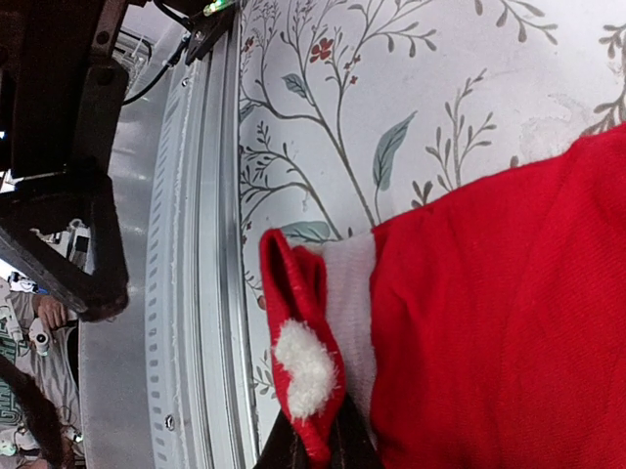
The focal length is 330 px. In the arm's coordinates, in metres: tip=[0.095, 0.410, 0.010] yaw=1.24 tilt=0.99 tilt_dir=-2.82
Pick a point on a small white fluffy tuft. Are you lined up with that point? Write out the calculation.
Small white fluffy tuft: at (303, 356)
Where the gripper would land if it went straight down: (336, 398)
Gap right in the image ≈ 0.018 m, ignoring height (the point only appears left of the landing spot because of the viewpoint)
Gap up in the image ≈ 0.018 m
Image right, in the arm's axes = (cos(yaw), sin(yaw)) = (cos(1.24), sin(1.24)) = (0.325, 0.946)
Image up, in the arm's axes = (-sin(yaw), cos(yaw)) = (-0.946, 0.325)
Move = gap right × image right + gap up × image up = 0.018 × (0.325, 0.946) + 0.018 × (-0.946, 0.325) = (-0.011, 0.023) m
New position = tip + move = (0.095, 0.410) + (-0.011, 0.023) = (0.084, 0.433) m
Distance to move = √((-0.011)² + 0.023²) = 0.025 m
Lined up (within 0.02 m)? 0.025 ≥ 0.02, so no
